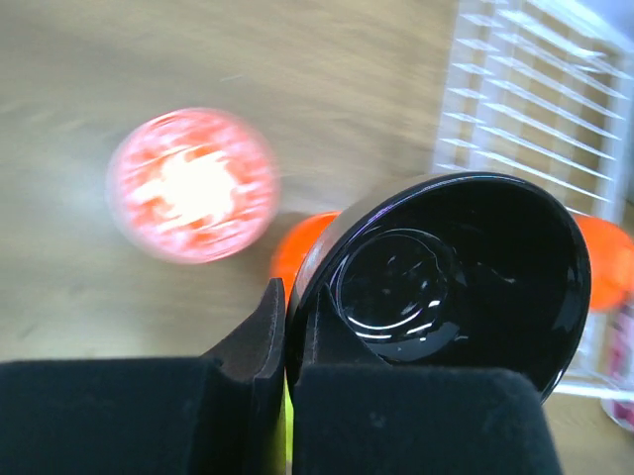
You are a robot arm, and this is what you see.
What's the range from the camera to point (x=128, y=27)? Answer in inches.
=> around 12.6 inches
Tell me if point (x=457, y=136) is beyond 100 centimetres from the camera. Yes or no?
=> no
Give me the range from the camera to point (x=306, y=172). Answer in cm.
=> around 37.9 centimetres
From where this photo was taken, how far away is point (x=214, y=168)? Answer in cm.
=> around 33.2 centimetres
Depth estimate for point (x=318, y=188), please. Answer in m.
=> around 0.384 metres
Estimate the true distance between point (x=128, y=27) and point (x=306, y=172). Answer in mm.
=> around 193 millimetres
